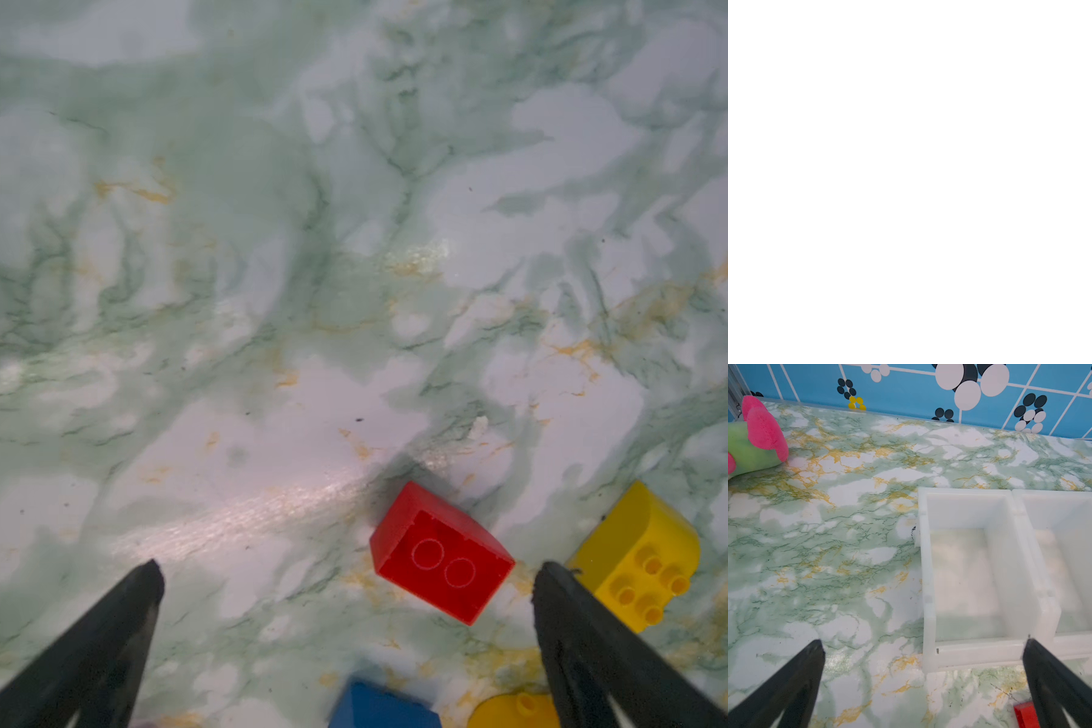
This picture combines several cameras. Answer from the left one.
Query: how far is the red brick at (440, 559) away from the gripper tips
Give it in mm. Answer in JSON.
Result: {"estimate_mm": 77}
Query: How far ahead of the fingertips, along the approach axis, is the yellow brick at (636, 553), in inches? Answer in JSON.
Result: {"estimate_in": 2.1}
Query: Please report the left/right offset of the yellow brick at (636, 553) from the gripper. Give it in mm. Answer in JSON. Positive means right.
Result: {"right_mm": 124}
